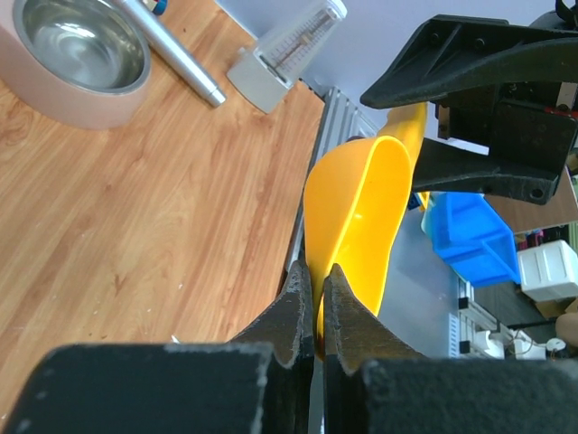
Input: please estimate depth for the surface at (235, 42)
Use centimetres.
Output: 69.0 centimetres
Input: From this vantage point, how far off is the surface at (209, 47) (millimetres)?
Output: 644 millimetres
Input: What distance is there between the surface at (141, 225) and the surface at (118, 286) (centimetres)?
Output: 7.6 centimetres
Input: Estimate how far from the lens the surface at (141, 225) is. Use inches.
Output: 18.8 inches
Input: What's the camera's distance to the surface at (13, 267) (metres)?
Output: 0.386 metres
